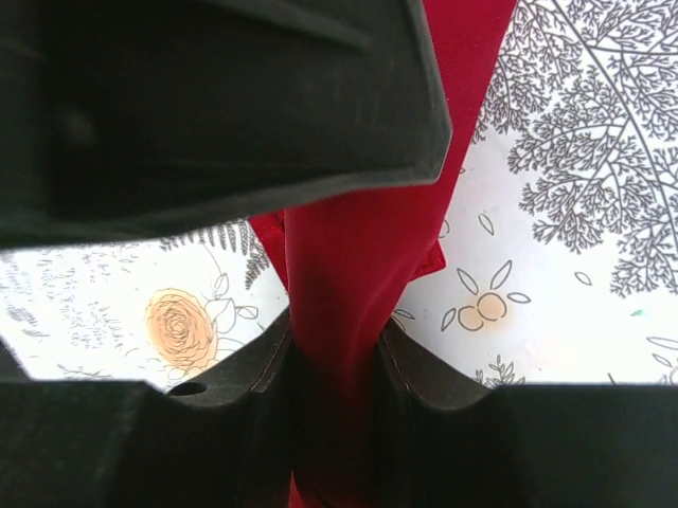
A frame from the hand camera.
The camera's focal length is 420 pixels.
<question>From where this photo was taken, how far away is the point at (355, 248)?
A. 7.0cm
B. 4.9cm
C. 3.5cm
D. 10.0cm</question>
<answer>D. 10.0cm</answer>
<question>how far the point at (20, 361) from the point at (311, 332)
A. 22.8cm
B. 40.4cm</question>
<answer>A. 22.8cm</answer>
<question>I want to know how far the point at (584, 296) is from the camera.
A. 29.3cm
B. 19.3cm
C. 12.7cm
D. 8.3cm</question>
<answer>C. 12.7cm</answer>
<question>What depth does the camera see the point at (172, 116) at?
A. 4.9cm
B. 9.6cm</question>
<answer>A. 4.9cm</answer>
